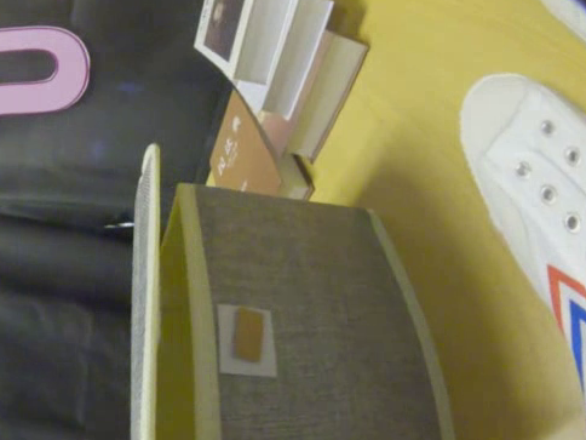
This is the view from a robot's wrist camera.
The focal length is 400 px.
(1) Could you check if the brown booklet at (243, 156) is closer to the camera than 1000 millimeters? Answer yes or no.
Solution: yes
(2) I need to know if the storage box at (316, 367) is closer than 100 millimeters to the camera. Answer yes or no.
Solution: no
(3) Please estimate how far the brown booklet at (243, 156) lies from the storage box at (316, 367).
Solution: 422 millimeters
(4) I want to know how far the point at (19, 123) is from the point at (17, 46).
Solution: 254 millimeters
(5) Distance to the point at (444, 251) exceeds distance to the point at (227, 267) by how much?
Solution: 58 millimeters
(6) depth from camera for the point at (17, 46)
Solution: 669 millimeters
